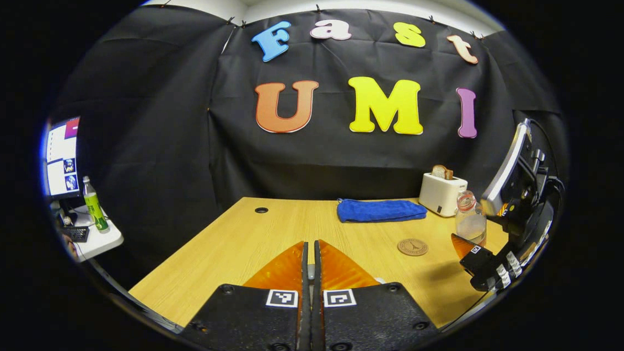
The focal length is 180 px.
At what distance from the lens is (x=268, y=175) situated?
2.544 ft

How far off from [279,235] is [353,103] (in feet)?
2.132

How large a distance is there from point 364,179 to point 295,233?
39.7 cm

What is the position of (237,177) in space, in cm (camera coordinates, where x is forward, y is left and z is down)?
(81.6, 36.6, 1.5)

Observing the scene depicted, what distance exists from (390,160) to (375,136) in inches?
5.10

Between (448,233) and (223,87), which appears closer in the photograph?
(448,233)

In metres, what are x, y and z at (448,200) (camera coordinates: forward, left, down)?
(0.490, -0.490, 0.109)

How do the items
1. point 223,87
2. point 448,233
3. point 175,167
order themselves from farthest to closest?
point 223,87, point 175,167, point 448,233

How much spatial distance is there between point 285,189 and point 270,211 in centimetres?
17.5

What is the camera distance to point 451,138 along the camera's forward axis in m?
0.631

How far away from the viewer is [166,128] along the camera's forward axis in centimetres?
54.0

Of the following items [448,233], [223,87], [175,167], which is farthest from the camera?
[223,87]

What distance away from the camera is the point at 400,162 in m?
0.688

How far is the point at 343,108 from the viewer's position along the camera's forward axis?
0.702 meters

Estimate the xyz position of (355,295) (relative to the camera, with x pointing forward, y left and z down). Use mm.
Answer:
(66, -21, 67)

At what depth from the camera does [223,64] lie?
71.3cm

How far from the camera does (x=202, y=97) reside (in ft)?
2.259

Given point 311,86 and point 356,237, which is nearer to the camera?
point 356,237

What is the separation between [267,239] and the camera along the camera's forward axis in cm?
44.0

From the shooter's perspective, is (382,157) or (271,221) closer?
(271,221)

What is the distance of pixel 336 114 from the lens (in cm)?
71.0

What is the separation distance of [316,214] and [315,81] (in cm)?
65.5

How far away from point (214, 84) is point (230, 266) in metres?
0.965
